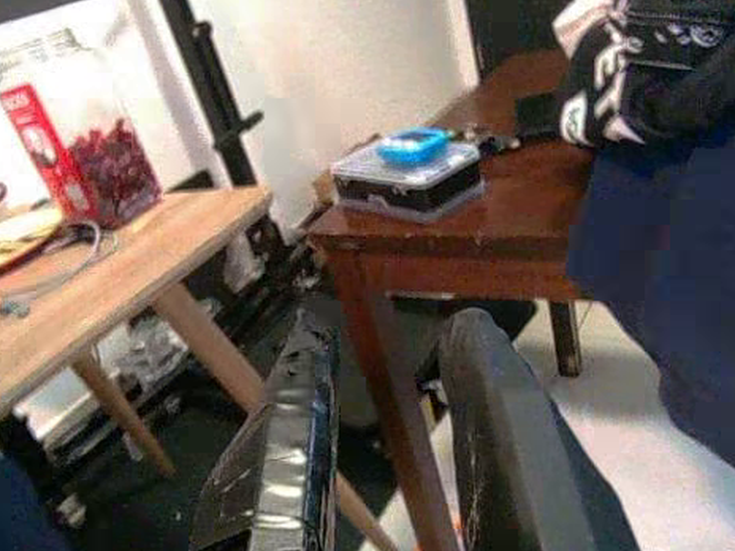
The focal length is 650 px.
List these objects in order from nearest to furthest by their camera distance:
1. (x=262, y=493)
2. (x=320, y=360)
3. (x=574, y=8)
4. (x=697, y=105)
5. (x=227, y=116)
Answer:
(x=262, y=493)
(x=320, y=360)
(x=697, y=105)
(x=574, y=8)
(x=227, y=116)

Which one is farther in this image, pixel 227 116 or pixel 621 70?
pixel 227 116

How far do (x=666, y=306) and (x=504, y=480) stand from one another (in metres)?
0.376

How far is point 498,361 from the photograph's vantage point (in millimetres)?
84

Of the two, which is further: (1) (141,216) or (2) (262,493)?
(1) (141,216)

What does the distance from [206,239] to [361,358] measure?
8.56 inches

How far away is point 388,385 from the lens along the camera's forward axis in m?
0.727

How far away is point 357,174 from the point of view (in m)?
0.646

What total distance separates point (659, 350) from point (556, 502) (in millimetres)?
400

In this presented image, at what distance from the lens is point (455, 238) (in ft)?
1.876

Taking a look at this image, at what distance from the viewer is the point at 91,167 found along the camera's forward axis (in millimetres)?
775

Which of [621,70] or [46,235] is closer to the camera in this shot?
[621,70]

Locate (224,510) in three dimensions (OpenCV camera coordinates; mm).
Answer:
(-15, 25, 67)

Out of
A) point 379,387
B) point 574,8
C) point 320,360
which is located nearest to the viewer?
point 320,360

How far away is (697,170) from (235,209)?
503 millimetres

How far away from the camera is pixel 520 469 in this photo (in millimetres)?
68

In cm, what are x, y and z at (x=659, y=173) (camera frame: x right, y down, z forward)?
(18.5, -6.5, 42.1)

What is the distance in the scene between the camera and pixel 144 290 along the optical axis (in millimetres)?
616

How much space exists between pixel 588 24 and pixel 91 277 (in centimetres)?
54.5

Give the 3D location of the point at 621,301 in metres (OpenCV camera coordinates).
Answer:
(0.179, 0.018, 0.467)

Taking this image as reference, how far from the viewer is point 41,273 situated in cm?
74.1

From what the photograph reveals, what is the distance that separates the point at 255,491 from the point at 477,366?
0.109 feet

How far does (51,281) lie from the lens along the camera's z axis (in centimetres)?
70.3
